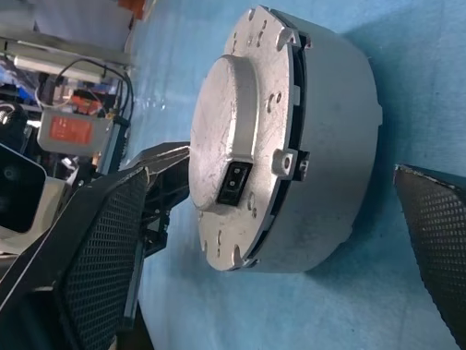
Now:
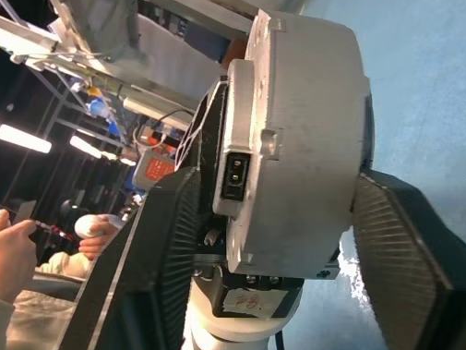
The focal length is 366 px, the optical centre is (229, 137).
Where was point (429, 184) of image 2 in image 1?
hidden
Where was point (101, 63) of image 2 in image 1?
out of view
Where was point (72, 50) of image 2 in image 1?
out of view
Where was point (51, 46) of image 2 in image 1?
out of view
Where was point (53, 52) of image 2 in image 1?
out of view
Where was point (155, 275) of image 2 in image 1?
on the gripper
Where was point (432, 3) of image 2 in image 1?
out of view
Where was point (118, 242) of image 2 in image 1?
on the gripper
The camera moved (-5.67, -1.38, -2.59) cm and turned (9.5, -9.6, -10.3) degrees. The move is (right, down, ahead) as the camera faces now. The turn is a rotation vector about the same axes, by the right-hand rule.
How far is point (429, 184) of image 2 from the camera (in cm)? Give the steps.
Match in image 1: hidden, so can't triangulate
Estimated depth ≈ 22.2 cm
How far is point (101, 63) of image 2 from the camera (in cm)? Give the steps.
Match in image 1: out of view, so can't triangulate
Estimated depth ≈ 98.7 cm
